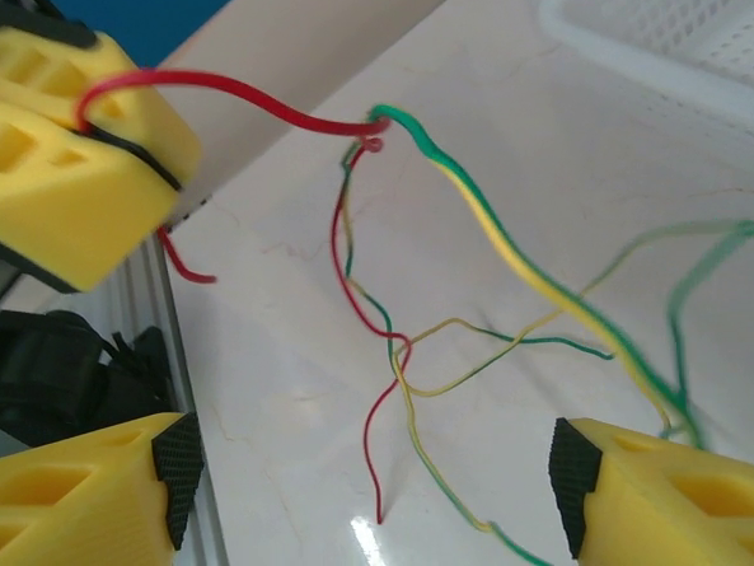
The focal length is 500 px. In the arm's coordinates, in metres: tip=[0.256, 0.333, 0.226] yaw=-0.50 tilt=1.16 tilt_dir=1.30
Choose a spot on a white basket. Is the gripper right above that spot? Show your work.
White basket: pixel (683, 24)
Where the gripper would land: (575, 557)
Offset right in the picture ≈ 0.152 m
Offset up in the picture ≈ 0.313 m
Picture right, in the arm's axes = (cos(yaw), sin(yaw)) = (cos(-0.50), sin(-0.50)) = (0.878, -0.479)
Picture up, in the arm's axes = (-sin(yaw), cos(yaw)) = (0.479, 0.878)
Move = offset right * picture right + offset up * picture up = 0.152 * (0.878, -0.479) + 0.313 * (0.479, 0.878) = (0.283, 0.202) m
Target = tip + move = (0.256, 0.333) + (0.283, 0.202) = (0.539, 0.535) m
Length of the move = sqrt(0.283^2 + 0.202^2) = 0.348 m
Lined up (within 0.02 m)? 0.348 >= 0.02, so no
